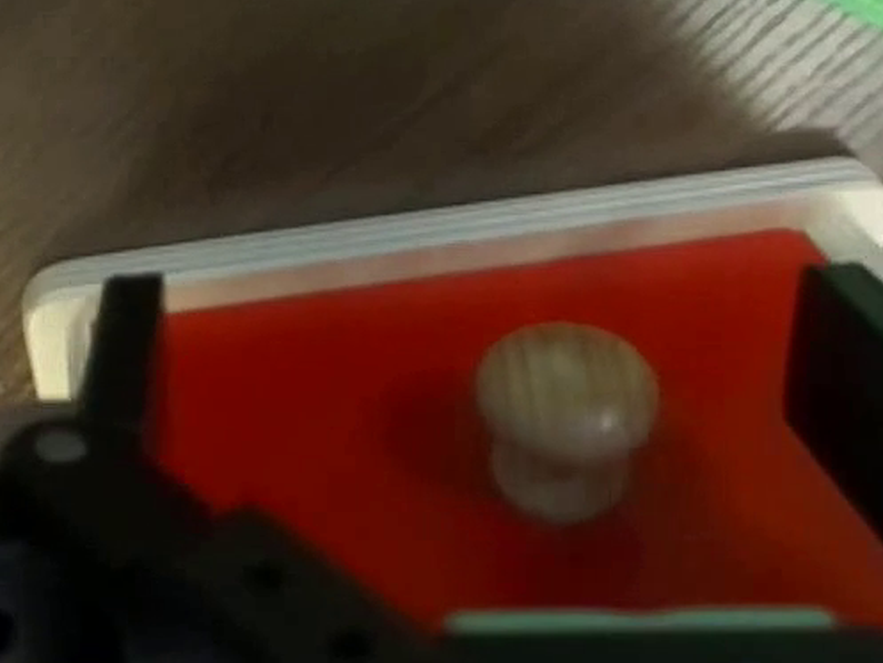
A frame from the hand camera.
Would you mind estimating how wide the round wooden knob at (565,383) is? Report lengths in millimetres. 20 millimeters
